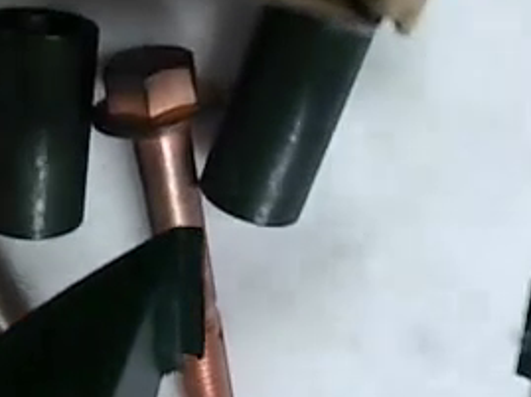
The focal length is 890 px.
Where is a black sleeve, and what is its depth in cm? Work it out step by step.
Location: (36, 123)
Endpoints: (21, 237), (41, 9)
Apparent size = √((41 − 21)² + (237 − 9)²) = 229 px
Actual size ≈ 3.7 cm
Distance = focal length × actual size / apparent size = 890 × 3.7 / 229 = 14.4 cm
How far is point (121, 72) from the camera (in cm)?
14.3
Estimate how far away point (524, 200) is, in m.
0.152
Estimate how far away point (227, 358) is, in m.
0.164
